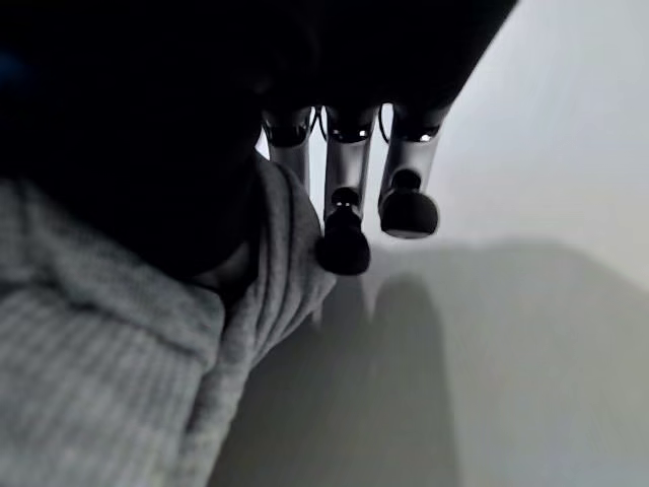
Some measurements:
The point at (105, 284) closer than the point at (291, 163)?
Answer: yes
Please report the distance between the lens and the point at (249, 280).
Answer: 109 mm
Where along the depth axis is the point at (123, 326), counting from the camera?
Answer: 84 mm
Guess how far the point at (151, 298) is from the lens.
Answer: 92 mm
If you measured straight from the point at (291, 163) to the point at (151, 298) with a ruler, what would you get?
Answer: 87 mm
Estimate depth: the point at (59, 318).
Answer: 75 mm
